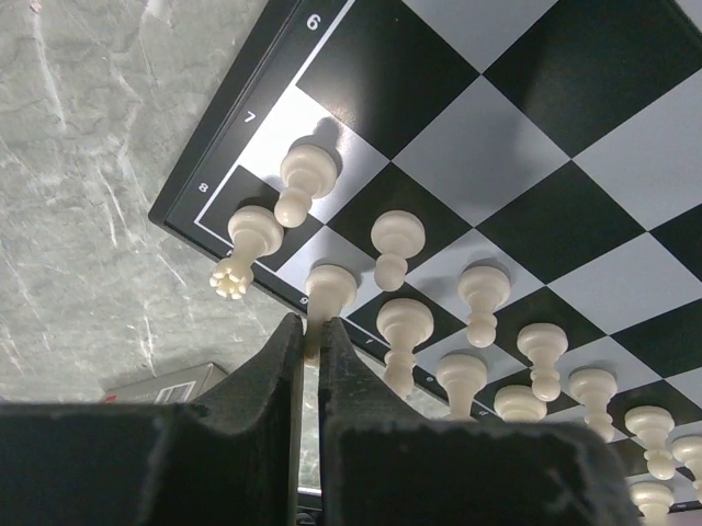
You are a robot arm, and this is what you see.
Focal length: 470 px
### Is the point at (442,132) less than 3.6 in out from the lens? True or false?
false

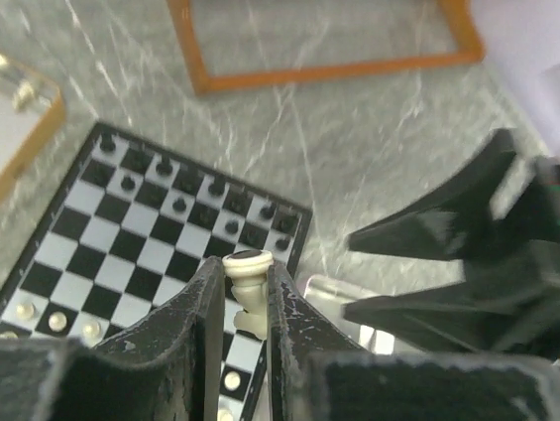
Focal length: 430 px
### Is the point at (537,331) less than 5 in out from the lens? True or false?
false

